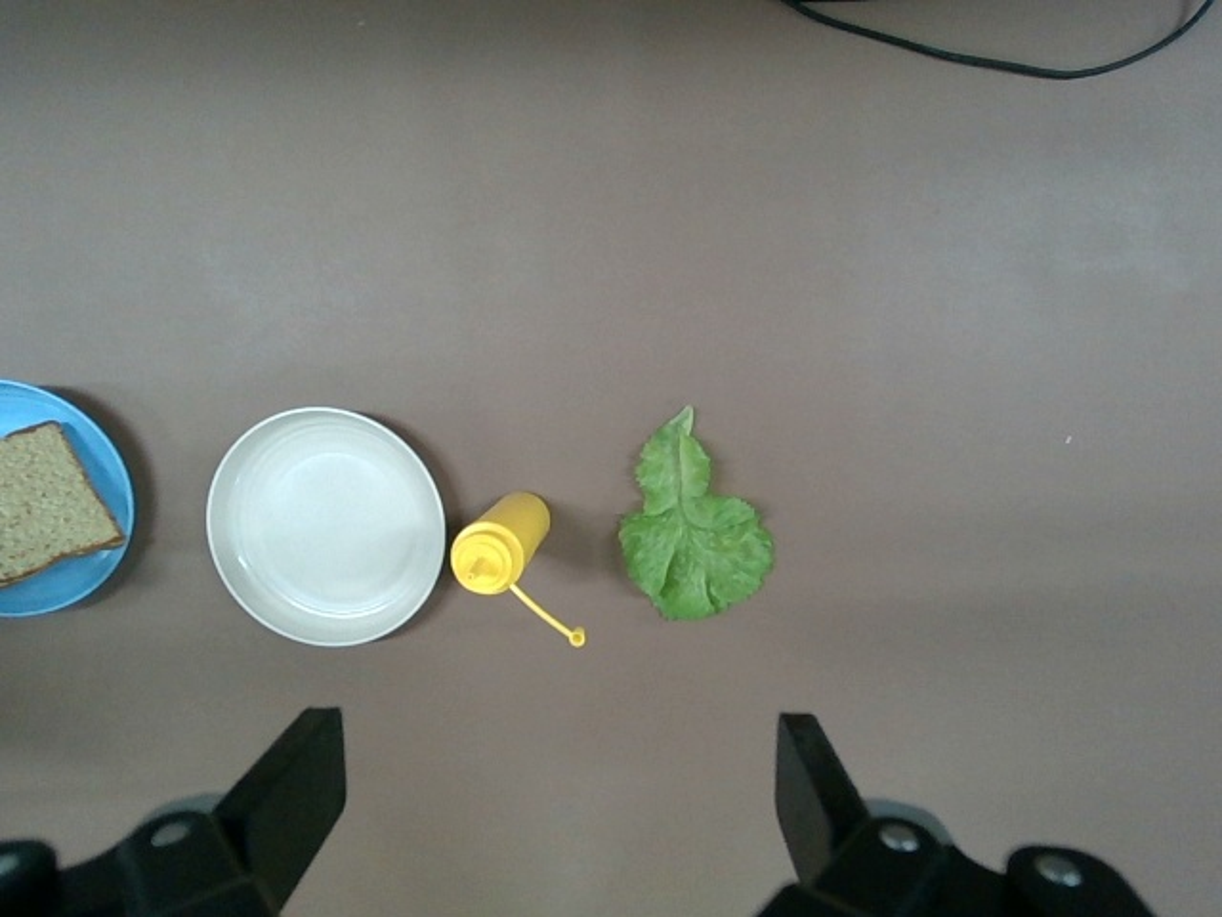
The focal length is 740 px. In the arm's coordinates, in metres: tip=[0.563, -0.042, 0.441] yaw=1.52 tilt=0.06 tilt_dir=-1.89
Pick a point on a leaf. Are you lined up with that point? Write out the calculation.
Leaf: at (697, 545)
Spot straight below the gripper: (630, 480)
Error right in the picture: about 0.055 m
Error up in the picture: about -0.049 m
Picture right, in the arm's axes = (cos(yaw), sin(yaw)) = (cos(1.52), sin(1.52)) = (0.051, 0.999)
Picture up, in the arm's axes = (-sin(yaw), cos(yaw)) = (-0.999, 0.051)
Move = error right * picture right + error up * picture up = 0.055 * (0.051, 0.999) + (-0.049) * (-0.999, 0.051) = (0.052, 0.052) m
Target = tip + move = (0.563, -0.042) + (0.052, 0.052) = (0.615, 0.010) m
Distance to move = sqrt(0.052^2 + 0.052^2) = 0.074 m
Lined up (within 0.02 m)? 0.074 >= 0.02, so no
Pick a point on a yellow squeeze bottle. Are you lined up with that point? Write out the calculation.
Yellow squeeze bottle: at (493, 549)
Spot straight below the gripper: (630, 480)
Error right in the picture: about -0.080 m
Error up in the picture: about -0.024 m
Picture right, in the arm's axes = (cos(yaw), sin(yaw)) = (cos(1.52), sin(1.52)) = (0.051, 0.999)
Picture up, in the arm's axes = (-sin(yaw), cos(yaw)) = (-0.999, 0.051)
Move = error right * picture right + error up * picture up = -0.080 * (0.051, 0.999) + (-0.024) * (-0.999, 0.051) = (0.020, -0.081) m
Target = tip + move = (0.563, -0.042) + (0.020, -0.081) = (0.583, -0.123) m
Distance to move = sqrt(0.020^2 + (-0.081)^2) = 0.083 m
Lined up (within 0.02 m)? 0.083 >= 0.02, so no
